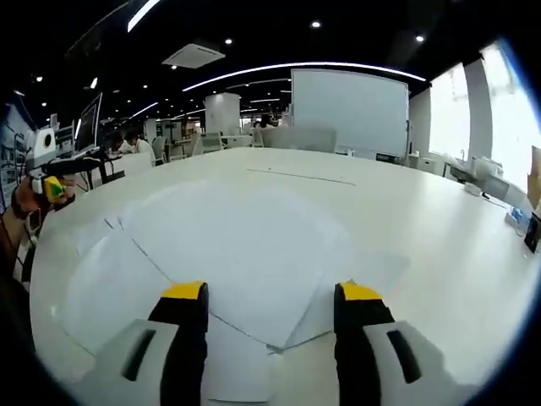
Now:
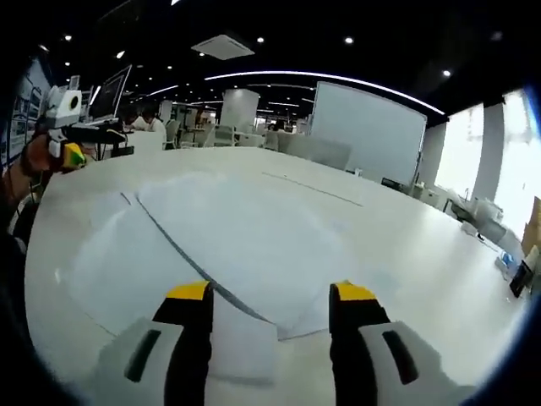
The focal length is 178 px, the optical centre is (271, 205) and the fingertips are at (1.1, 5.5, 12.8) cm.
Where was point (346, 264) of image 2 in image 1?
[346, 251]
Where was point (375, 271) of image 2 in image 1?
[379, 252]
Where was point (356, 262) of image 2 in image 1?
[357, 247]
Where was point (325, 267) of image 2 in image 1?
[321, 259]
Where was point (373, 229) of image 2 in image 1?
[369, 208]
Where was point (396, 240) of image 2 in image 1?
[397, 215]
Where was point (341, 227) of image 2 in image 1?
[336, 213]
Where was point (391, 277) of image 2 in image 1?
[396, 257]
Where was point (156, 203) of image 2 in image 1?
[138, 223]
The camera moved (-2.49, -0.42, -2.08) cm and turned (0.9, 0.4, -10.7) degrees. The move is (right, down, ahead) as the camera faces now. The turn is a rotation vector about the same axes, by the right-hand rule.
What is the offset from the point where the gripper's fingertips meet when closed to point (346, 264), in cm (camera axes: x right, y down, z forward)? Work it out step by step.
Same point in image 1: (346, 251)
Lens distortion: too large to triangulate
Estimated depth ≈ 18.7 cm
Right of the camera ≈ 8.8 cm
Down from the camera ≈ 6.9 cm
From the fingertips = (right, down, depth) − fingertips = (8.8, 6.9, 18.7) − (1.1, 5.5, 12.8) = (7.7, 1.4, 5.9) cm
Is that point where the fingertips would close? no
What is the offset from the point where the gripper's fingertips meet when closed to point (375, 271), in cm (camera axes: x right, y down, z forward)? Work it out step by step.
Same point in image 1: (379, 252)
Lens distortion: too large to triangulate
Estimated depth ≈ 17.9 cm
Right of the camera ≈ 12.7 cm
Down from the camera ≈ 8.1 cm
From the fingertips = (right, down, depth) − fingertips = (12.7, 8.1, 17.9) − (1.1, 5.5, 12.8) = (11.6, 2.6, 5.1) cm
Is that point where the fingertips would close? no
